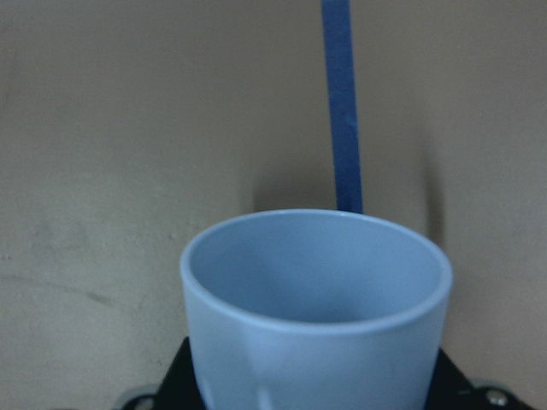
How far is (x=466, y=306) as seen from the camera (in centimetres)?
16.1

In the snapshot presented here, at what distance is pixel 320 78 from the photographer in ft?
0.47

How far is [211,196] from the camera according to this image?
15.6cm

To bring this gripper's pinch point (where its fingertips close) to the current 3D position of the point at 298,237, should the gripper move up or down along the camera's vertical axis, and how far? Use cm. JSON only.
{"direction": "up", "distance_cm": 4.6}

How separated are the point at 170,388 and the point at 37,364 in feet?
0.32

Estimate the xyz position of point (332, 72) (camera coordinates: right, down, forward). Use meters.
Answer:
(0.021, -0.049, 0.144)

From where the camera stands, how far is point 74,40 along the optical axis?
0.476 feet

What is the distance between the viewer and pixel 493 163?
0.487 ft

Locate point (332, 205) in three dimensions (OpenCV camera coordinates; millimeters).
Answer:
(23, 0, 155)

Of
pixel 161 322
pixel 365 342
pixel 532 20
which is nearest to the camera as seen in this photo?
pixel 365 342

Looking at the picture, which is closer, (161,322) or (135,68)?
(135,68)

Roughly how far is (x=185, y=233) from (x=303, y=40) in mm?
86

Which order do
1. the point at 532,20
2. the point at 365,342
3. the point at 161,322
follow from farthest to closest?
1. the point at 161,322
2. the point at 532,20
3. the point at 365,342

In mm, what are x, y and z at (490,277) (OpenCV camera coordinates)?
(86, 28, 158)

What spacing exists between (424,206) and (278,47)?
8.1cm

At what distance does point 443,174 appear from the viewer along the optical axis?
5.91 inches

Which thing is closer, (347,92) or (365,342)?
(365,342)

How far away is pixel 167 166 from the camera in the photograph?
0.505 feet

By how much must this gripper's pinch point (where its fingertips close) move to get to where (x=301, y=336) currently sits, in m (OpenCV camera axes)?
(-0.006, -0.027, -0.067)

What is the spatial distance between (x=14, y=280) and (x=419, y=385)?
0.16 m

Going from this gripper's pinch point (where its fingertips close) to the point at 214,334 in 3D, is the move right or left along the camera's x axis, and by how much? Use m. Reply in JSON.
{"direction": "left", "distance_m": 0.029}

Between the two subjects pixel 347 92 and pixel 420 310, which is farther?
pixel 347 92

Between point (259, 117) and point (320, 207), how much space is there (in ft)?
0.14

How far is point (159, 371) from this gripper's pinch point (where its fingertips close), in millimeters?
65

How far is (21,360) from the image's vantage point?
175mm

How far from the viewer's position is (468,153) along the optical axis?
14.8 cm

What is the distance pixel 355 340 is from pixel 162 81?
0.11m
